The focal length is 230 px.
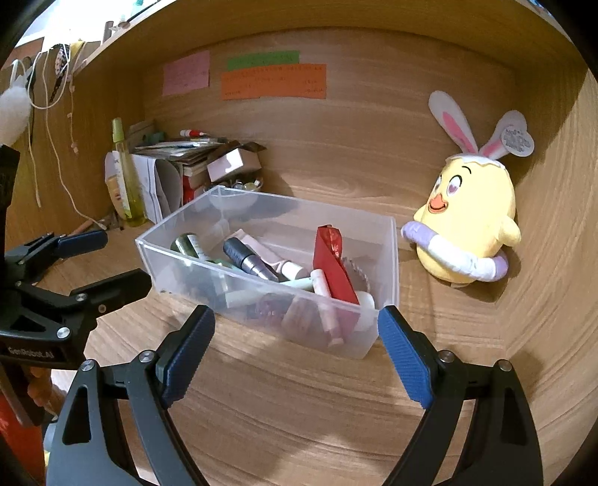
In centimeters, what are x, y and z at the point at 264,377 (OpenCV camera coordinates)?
(-2.7, 11.3, 17.9)

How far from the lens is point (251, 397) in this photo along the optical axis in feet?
0.531

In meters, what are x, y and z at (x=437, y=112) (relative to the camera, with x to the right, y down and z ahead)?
(0.215, -0.205, 0.254)

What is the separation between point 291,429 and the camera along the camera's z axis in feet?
0.458

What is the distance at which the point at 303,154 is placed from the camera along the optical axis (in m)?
0.389

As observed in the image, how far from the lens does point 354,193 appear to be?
1.294 ft

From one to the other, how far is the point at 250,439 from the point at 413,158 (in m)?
0.418

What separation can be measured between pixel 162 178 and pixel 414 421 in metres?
0.463

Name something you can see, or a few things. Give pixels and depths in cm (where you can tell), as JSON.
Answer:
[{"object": "clear plastic bin", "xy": [389, 262]}, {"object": "yellow-green spray bottle", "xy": [125, 176], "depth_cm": 32.9}, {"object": "red packet", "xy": [333, 258], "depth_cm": 23.0}]

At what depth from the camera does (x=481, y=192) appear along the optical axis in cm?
19.4

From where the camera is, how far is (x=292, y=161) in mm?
402

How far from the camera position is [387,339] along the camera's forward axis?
10.0 cm

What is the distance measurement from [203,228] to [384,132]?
31.8 cm

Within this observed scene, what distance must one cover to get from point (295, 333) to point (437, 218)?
213 millimetres

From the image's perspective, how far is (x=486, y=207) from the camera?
0.190m

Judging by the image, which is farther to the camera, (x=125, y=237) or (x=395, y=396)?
(x=125, y=237)

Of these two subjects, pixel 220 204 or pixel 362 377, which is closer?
pixel 362 377

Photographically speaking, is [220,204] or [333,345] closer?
[333,345]
